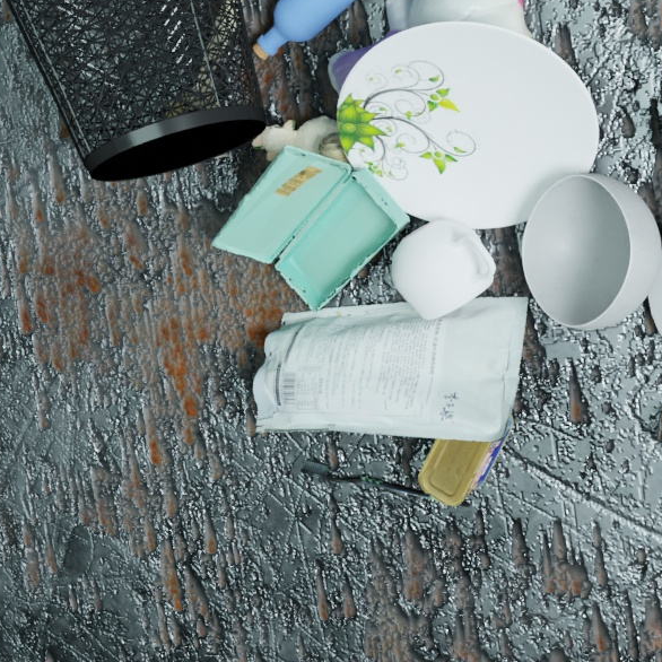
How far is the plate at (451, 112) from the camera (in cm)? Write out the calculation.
Endpoints: (338, 125), (598, 125)
Physical span: about 23.1 cm
Span in pixels = 598 - 338 = 260 px
Focal length: about 1040 px
Distance from the camera = focal length * physical span / span in pixels = 1040 * 23.1 / 260 = 92.4 cm
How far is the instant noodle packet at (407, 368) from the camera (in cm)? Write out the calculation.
Endpoints: (256, 372), (520, 372)
Physical span: about 25.4 cm
Span in pixels = 520 - 256 = 264 px
Distance from the camera = focal length * physical span / span in pixels = 1040 * 25.4 / 264 = 100.1 cm
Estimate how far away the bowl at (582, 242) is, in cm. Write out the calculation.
Endpoints: (591, 173), (591, 330)
Physical span: about 13.8 cm
Span in pixels = 330 - 173 = 157 px
Distance from the camera = focal length * physical span / span in pixels = 1040 * 13.8 / 157 = 91.4 cm
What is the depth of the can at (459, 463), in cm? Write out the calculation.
Endpoints: (507, 420), (459, 505)
Physical span: about 9.4 cm
Span in pixels = sqrt((507 - 459)^2 + (505 - 420)^2) = 98 px
Distance from the camera = focal length * physical span / span in pixels = 1040 * 9.4 / 98 = 99.8 cm
